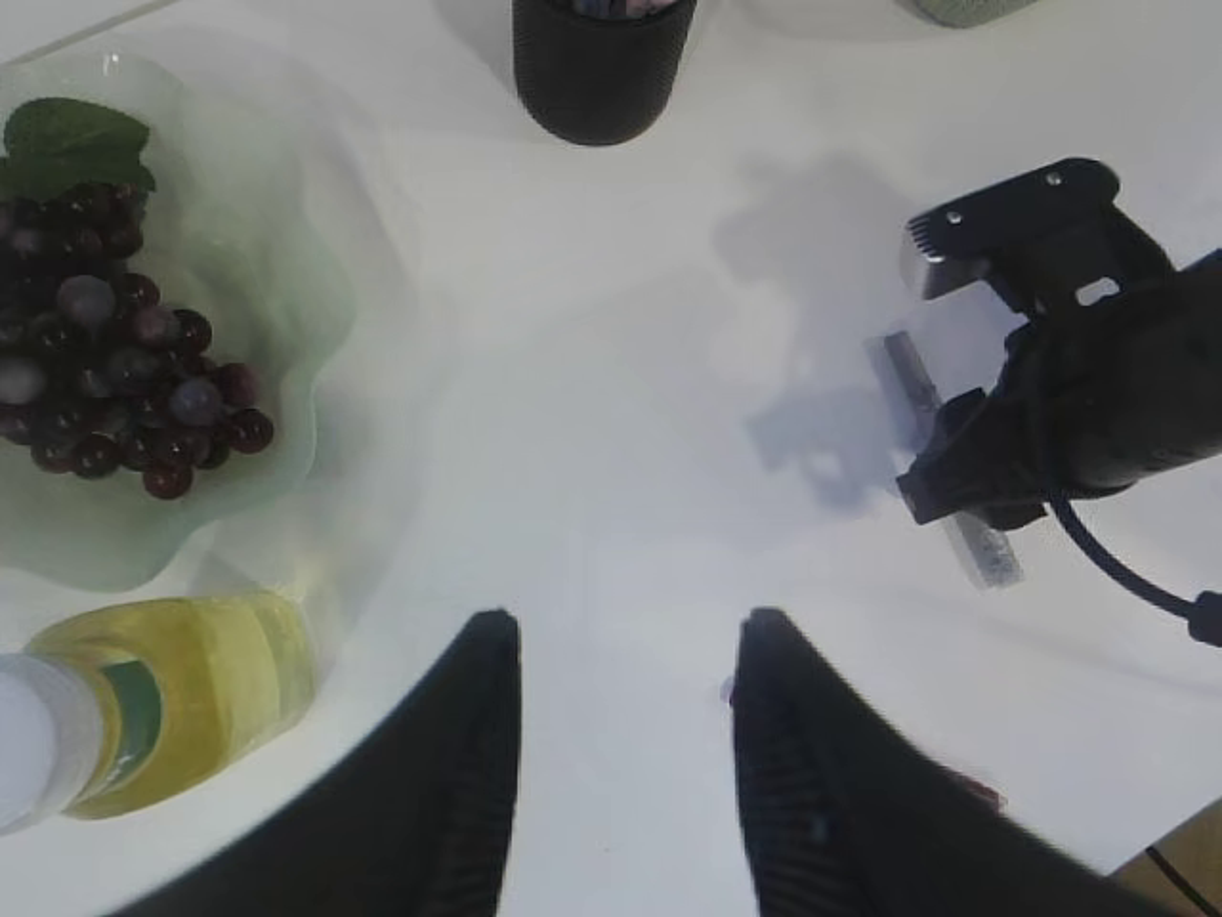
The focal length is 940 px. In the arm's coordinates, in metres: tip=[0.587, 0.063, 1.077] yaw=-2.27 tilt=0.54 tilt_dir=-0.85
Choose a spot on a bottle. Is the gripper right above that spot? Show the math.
Bottle: pixel (128, 702)
Going straight down, the gripper lands at: (555, 607)
Offset right in the picture ~ -0.116 m
Offset up in the picture ~ -0.020 m
Picture right, in the arm's axes = (cos(yaw), sin(yaw)) = (cos(-2.27), sin(-2.27)) = (-0.644, -0.765)
Picture up, in the arm's axes = (-sin(yaw), cos(yaw)) = (0.765, -0.644)
Move = offset right * picture right + offset up * picture up = -0.116 * (-0.644, -0.765) + (-0.020) * (0.765, -0.644) = (0.059, 0.102) m
Goal = tip + move = (0.587, 0.063) + (0.059, 0.102) = (0.646, 0.165) m
Distance to move = sqrt(0.059**2 + 0.102**2) = 0.118 m
Lined up (within 0.02 m)? 0.118 >= 0.02, so no
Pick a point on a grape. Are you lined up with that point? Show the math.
Grape: pixel (96, 457)
Going straight down, the gripper lands at: (555, 607)
Offset right in the picture ~ -0.182 m
Offset up in the picture ~ 0.058 m
Picture right, in the arm's axes = (cos(yaw), sin(yaw)) = (cos(-2.27), sin(-2.27)) = (-0.644, -0.765)
Picture up, in the arm's axes = (-sin(yaw), cos(yaw)) = (0.765, -0.644)
Move = offset right * picture right + offset up * picture up = -0.182 * (-0.644, -0.765) + 0.058 * (0.765, -0.644) = (0.162, 0.102) m
Goal = tip + move = (0.587, 0.063) + (0.162, 0.102) = (0.749, 0.165) m
Distance to move = sqrt(0.162**2 + 0.102**2) = 0.191 m
Lined up (within 0.02 m)? 0.191 >= 0.02, so no
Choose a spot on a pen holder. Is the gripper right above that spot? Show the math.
Pen holder: pixel (596, 77)
Going straight down, the gripper lands at: (555, 607)
Offset right in the picture ~ 0.011 m
Offset up in the picture ~ 0.226 m
Picture right, in the arm's axes = (cos(yaw), sin(yaw)) = (cos(-2.27), sin(-2.27)) = (-0.644, -0.765)
Picture up, in the arm's axes = (-sin(yaw), cos(yaw)) = (0.765, -0.644)
Move = offset right * picture right + offset up * picture up = 0.011 * (-0.644, -0.765) + 0.226 * (0.765, -0.644) = (0.166, -0.154) m
Goal = tip + move = (0.587, 0.063) + (0.166, -0.154) = (0.753, -0.091) m
Distance to move = sqrt(0.166**2 + (-0.154)**2) = 0.226 m
Lined up (within 0.02 m)? 0.226 >= 0.02, so no
